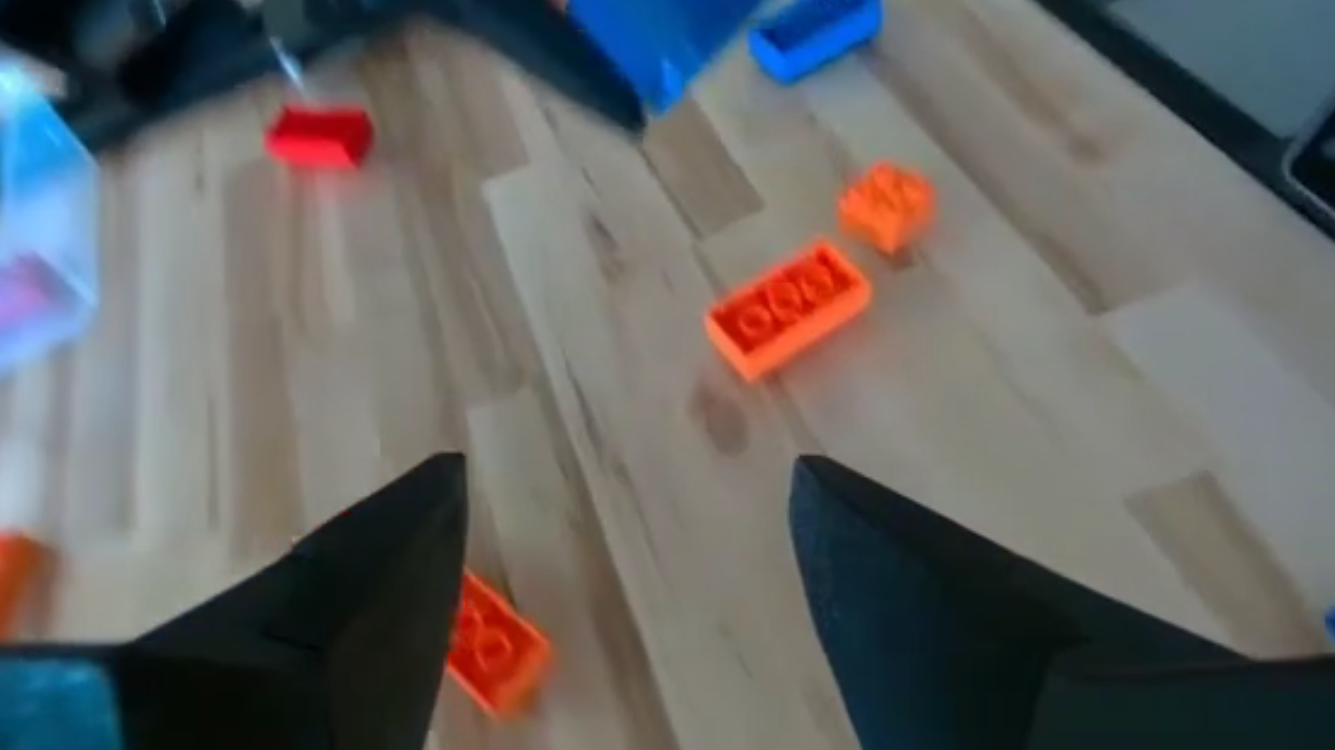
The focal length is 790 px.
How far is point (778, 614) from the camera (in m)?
0.295
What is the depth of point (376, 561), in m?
0.072
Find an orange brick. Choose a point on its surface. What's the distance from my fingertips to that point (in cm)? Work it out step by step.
Where the fingertips would meet: pixel (643, 496), depth ≈ 11.0 cm
Orange brick: pixel (493, 641), depth ≈ 29.8 cm
Forward = object depth − fingertip depth = 29.8 − 11.0 = 18.8 cm
Right of the fingertips ≈ -3.9 cm
Down from the fingertips ≈ 8.8 cm
Distance = √(forward² + right² + down²) = √(18.8² + (-3.9)² + 8.8²) = 21.1 cm
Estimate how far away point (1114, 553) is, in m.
0.276
